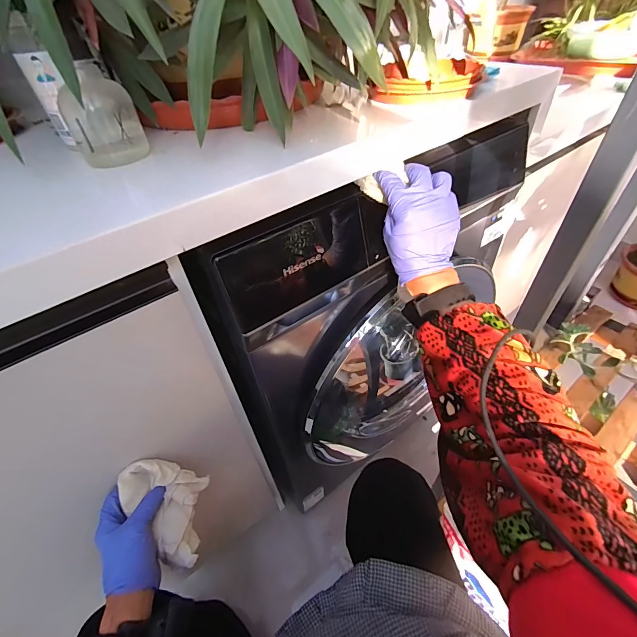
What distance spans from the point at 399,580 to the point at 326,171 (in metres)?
0.547

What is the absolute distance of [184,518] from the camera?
453 millimetres

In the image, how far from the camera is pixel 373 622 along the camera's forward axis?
0.458 m

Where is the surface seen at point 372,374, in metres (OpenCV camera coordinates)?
(0.125, 0.129, 0.786)

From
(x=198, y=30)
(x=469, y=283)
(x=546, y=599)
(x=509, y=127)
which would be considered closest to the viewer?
(x=546, y=599)

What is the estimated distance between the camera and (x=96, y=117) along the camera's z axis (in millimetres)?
349

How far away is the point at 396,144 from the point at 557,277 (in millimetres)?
249

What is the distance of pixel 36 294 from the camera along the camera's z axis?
26.1cm

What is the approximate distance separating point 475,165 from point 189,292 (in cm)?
47.2

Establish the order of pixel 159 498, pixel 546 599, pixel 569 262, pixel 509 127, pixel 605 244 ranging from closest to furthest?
pixel 546 599, pixel 569 262, pixel 605 244, pixel 159 498, pixel 509 127

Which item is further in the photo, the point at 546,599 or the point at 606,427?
the point at 606,427

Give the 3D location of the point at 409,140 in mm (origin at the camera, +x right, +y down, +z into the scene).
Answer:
(121, -235, 451)

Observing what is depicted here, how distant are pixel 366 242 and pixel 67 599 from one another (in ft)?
1.980

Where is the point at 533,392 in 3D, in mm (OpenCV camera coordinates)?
(201, 69, 319)

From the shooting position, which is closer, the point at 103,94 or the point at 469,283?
the point at 103,94

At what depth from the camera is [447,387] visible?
0.379 metres

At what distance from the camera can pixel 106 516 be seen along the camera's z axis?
0.433 m

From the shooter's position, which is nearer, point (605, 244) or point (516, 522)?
point (516, 522)

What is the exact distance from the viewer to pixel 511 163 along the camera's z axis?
58.9 cm

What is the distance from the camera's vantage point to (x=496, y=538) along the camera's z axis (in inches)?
10.21

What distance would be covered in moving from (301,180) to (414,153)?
18.9 centimetres

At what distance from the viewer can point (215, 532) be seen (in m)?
0.809

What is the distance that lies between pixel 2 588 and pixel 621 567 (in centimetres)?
61.0
